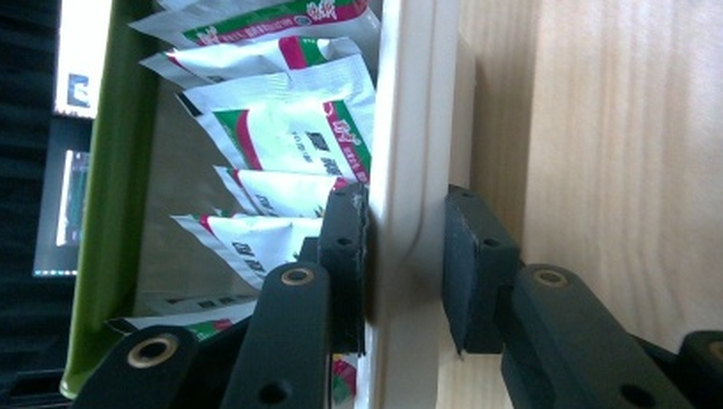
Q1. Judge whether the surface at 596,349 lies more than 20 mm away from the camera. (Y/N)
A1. Y

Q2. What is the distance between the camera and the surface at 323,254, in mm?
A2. Roughly 77 mm from the viewpoint.

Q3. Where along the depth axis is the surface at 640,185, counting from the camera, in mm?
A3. I'd estimate 93 mm.

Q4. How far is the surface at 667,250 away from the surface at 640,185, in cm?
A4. Somewhere around 1.7 cm.

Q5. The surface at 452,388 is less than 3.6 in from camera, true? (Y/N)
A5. N

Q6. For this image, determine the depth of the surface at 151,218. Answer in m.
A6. The depth is 0.155 m.

